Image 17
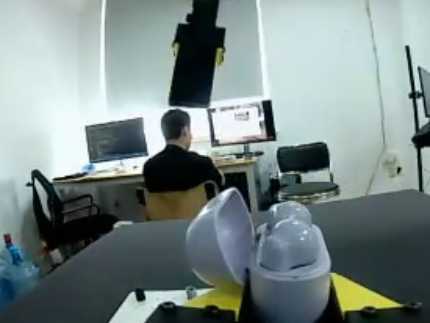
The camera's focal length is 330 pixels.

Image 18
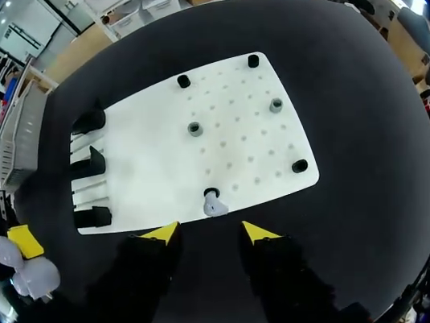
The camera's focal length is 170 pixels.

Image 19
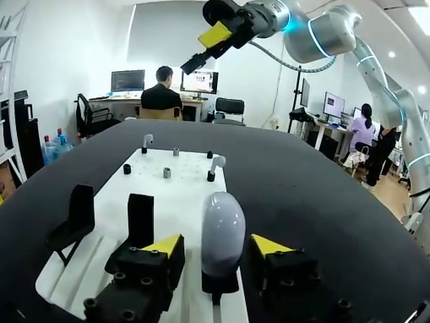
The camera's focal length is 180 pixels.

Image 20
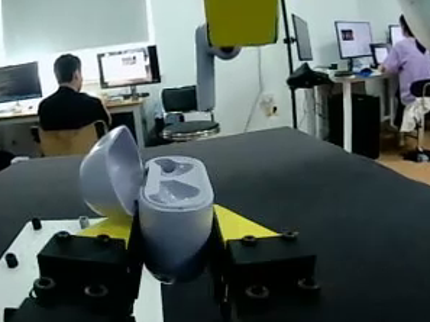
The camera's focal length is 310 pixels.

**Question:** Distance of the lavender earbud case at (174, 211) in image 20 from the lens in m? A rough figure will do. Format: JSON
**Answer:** {"result_m": 0.1}

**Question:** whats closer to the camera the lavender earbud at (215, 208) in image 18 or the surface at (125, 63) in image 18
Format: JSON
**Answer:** {"result": "lavender earbud at (215, 208) in image 18"}

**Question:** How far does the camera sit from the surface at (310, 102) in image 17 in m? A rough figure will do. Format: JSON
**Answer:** {"result_m": 2.8}

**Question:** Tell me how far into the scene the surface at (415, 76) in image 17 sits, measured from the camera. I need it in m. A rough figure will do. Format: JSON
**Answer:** {"result_m": 2.5}

